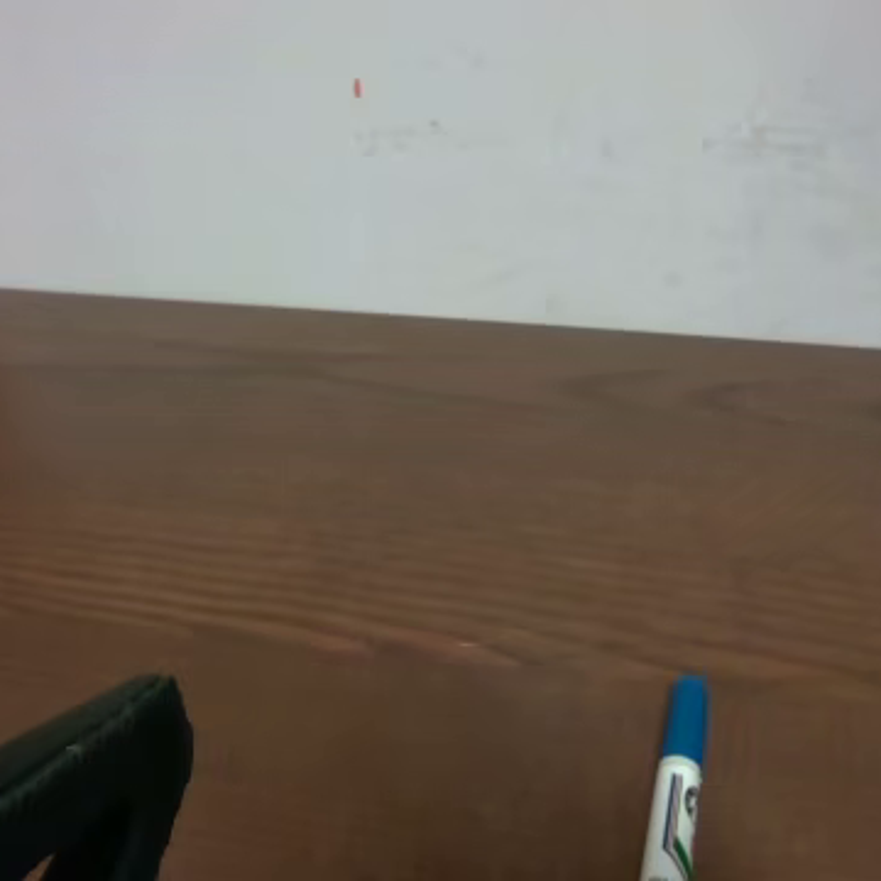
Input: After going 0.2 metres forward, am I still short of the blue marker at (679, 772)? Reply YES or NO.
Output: NO
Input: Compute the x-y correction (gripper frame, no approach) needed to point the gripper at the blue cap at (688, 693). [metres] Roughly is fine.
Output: The sideways and vertical offset from the gripper's axis to the blue cap at (688, 693) is 0.05 metres right and 0.15 metres down.
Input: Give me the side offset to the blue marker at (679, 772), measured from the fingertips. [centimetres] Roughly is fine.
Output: Roughly 4 centimetres right for the blue marker at (679, 772).
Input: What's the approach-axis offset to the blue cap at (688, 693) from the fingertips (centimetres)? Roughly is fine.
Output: 16 centimetres in the pointing direction.
